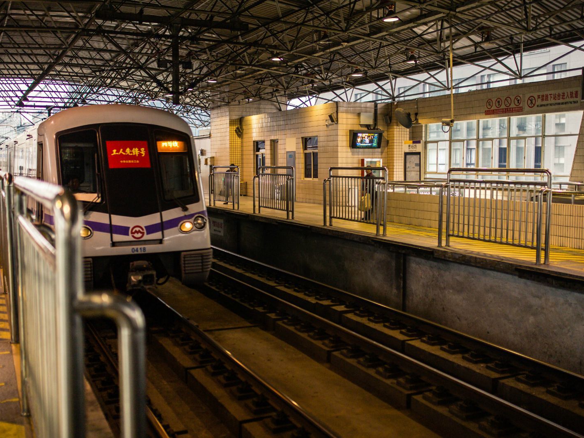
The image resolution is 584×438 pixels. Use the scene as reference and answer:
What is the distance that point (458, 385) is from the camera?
6.43 m

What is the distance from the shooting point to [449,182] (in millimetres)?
9354

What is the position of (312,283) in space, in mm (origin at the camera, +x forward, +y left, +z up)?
(11614, -395, -1261)

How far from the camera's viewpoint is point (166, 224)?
8412 mm

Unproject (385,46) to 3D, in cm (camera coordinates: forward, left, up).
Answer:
(2114, -335, 619)

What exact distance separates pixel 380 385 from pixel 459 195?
3.93 meters

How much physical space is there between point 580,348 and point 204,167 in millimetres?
25264

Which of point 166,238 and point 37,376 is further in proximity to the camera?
point 166,238

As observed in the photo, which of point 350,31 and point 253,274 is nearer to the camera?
point 253,274

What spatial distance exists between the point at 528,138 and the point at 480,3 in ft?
31.6

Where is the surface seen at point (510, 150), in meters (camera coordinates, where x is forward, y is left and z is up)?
(20.77, -7.67, 2.42)

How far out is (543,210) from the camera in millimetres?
8592

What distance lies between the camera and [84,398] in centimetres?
155

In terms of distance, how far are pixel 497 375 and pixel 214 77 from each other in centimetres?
1899

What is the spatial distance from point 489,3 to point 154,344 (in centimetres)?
1181

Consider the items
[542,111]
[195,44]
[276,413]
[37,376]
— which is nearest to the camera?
[37,376]

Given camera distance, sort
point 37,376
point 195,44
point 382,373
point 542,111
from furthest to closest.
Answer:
point 195,44, point 542,111, point 382,373, point 37,376

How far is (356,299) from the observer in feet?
33.6

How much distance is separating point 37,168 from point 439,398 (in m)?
6.65

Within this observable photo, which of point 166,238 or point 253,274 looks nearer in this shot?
point 166,238

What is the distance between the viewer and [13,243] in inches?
155

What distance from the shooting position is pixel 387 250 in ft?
34.3

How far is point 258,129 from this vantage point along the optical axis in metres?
25.3
